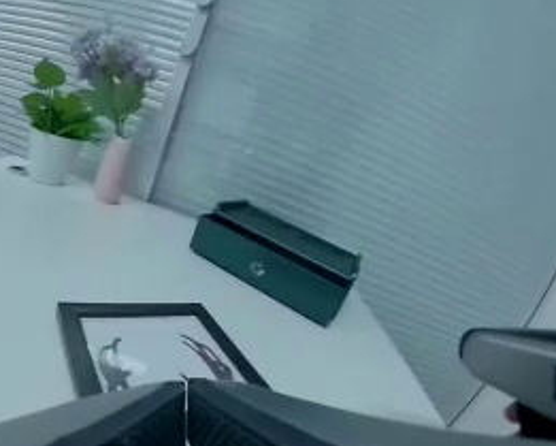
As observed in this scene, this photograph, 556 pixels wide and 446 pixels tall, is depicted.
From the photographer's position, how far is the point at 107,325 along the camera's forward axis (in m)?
0.228

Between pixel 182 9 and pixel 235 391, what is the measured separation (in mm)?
695

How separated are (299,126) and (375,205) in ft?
0.765

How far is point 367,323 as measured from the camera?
521 mm

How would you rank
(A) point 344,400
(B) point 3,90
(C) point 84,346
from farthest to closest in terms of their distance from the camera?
(B) point 3,90, (A) point 344,400, (C) point 84,346

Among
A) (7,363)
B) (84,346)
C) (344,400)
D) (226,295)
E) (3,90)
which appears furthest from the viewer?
(3,90)

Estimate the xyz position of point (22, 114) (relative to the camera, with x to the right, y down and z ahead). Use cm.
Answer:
(-57.1, -26.4, 56.4)

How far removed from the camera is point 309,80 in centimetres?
63.4

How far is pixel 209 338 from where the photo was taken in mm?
283

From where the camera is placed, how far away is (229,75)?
0.615 metres

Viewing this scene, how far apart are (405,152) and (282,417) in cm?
69.2

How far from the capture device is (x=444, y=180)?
2.325 ft

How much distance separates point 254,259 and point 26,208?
34.0 centimetres

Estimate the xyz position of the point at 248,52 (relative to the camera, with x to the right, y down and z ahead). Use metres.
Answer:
(-0.047, -0.343, 0.608)

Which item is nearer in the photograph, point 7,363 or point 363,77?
point 7,363

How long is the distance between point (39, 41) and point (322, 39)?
618 millimetres

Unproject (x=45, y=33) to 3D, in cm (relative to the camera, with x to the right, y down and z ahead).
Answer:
(-48.8, -43.9, 53.0)

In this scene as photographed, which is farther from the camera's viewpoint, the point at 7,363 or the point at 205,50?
the point at 205,50

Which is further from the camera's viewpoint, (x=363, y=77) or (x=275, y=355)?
(x=363, y=77)

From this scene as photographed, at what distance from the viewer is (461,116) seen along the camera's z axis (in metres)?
0.679

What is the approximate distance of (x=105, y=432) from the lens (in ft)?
0.204

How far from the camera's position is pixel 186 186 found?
2.157ft

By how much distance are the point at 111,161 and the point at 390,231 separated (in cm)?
59.3
